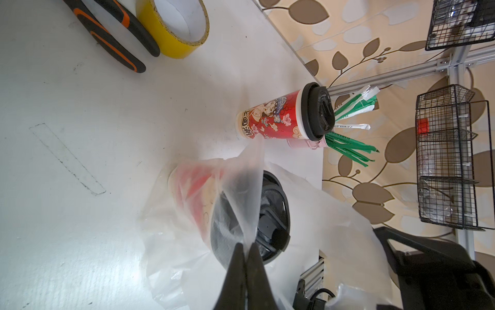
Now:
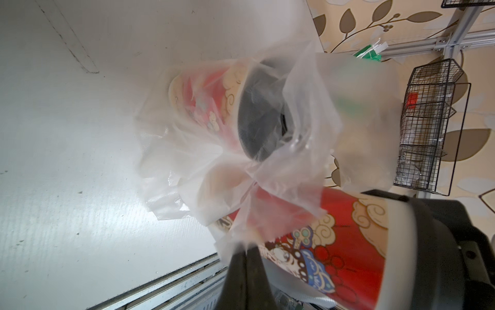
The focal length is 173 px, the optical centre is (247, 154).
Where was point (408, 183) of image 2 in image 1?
[439, 220]
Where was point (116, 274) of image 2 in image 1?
out of view
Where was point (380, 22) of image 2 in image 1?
[373, 56]
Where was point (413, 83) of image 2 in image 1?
[421, 106]
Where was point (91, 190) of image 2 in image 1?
[100, 298]
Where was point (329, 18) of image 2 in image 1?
[321, 61]
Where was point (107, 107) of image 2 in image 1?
[113, 218]
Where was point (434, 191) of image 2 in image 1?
[476, 226]
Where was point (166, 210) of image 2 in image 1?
[173, 296]
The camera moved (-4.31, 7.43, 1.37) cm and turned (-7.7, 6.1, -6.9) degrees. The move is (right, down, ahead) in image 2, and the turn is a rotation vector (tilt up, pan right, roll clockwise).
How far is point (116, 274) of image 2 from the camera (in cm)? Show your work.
Same point in image 1: out of view, so can't triangulate
Estimated depth ≈ 22.6 cm
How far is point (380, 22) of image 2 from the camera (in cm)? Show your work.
Same point in image 1: (373, 56)
Lens distortion: small, but non-square pixels can throw off triangulation
Estimated depth ≈ 59.9 cm
